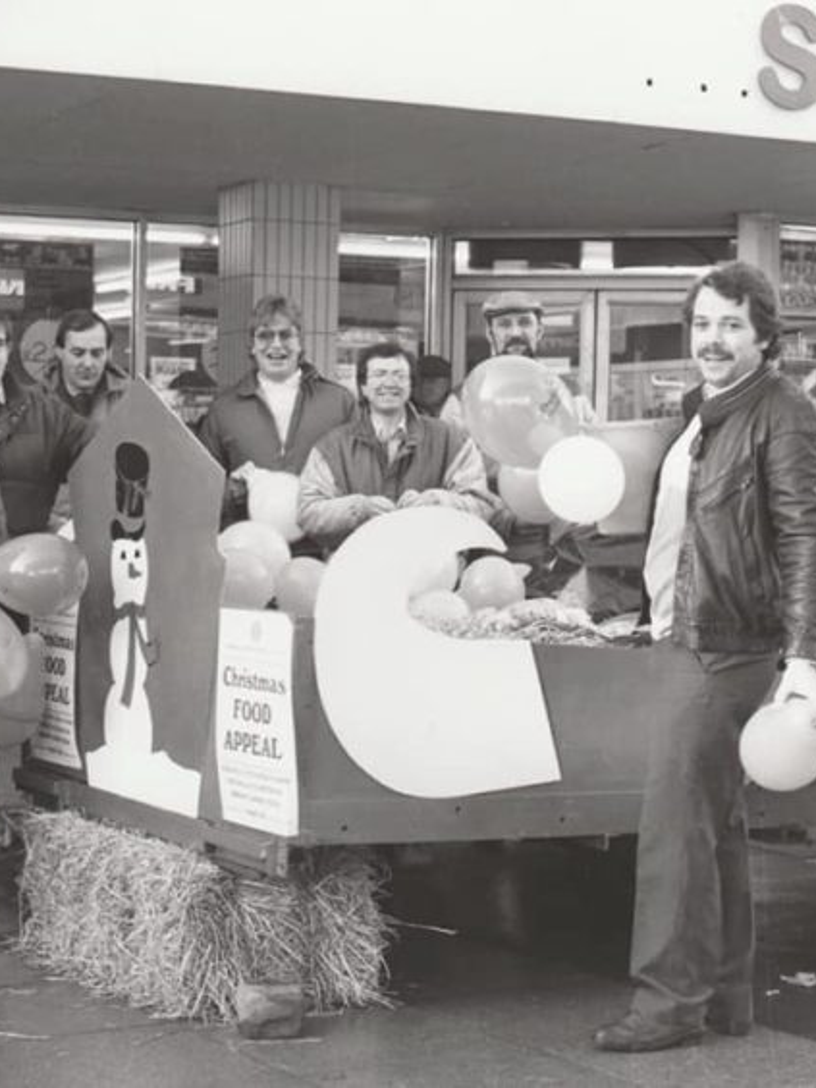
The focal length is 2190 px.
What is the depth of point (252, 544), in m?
7.11
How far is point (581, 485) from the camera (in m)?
6.24
